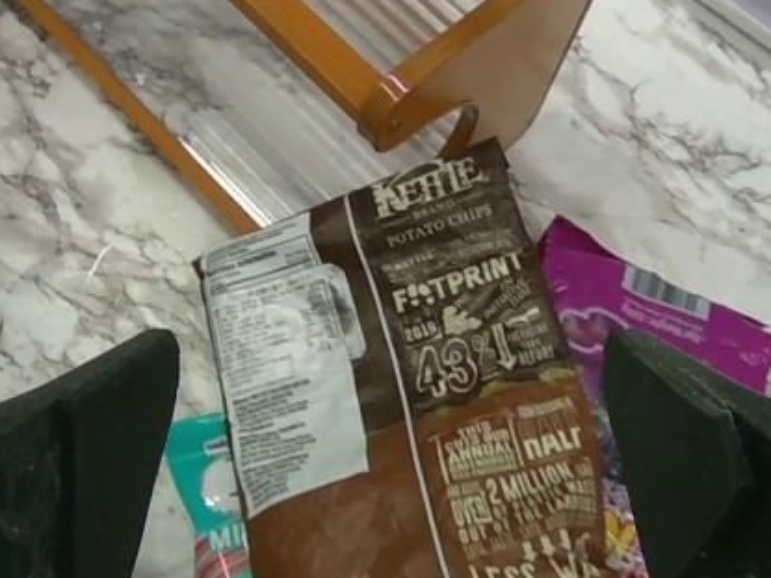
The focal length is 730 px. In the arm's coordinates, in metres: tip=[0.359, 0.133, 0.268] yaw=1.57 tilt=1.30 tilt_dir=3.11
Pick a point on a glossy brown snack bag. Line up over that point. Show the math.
Glossy brown snack bag: pixel (417, 458)
Spot straight below the gripper: (353, 467)
Error right in the picture ≈ 0.027 m
Error up in the picture ≈ 0.002 m
Picture right, in the arm's axes = (cos(yaw), sin(yaw)) = (cos(1.57), sin(1.57)) = (0.001, 1.000)
Picture up, in the arm's axes = (-sin(yaw), cos(yaw)) = (-1.000, 0.001)
Move = error right * picture right + error up * picture up = 0.027 * (0.001, 1.000) + 0.002 * (-1.000, 0.001) = (-0.002, 0.027) m
Target = tip + move = (0.359, 0.133) + (-0.002, 0.027) = (0.357, 0.160) m
Distance to move = sqrt((-0.002)^2 + 0.027^2) = 0.027 m
Lined up before the move (within 0.02 m)? 0.027 >= 0.02, so no
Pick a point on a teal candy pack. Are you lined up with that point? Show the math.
Teal candy pack: pixel (199, 443)
Spot straight below the gripper: (353, 467)
Error right in the picture ≈ -0.075 m
Error up in the picture ≈ 0.018 m
Picture right, in the arm's axes = (cos(yaw), sin(yaw)) = (cos(1.57), sin(1.57)) = (0.001, 1.000)
Picture up, in the arm's axes = (-sin(yaw), cos(yaw)) = (-1.000, 0.001)
Move = error right * picture right + error up * picture up = -0.075 * (0.001, 1.000) + 0.018 * (-1.000, 0.001) = (-0.018, -0.075) m
Target = tip + move = (0.359, 0.133) + (-0.018, -0.075) = (0.341, 0.058) m
Distance to move = sqrt((-0.018)^2 + (-0.075)^2) = 0.077 m
Lined up (within 0.02 m)? 0.077 >= 0.02, so no
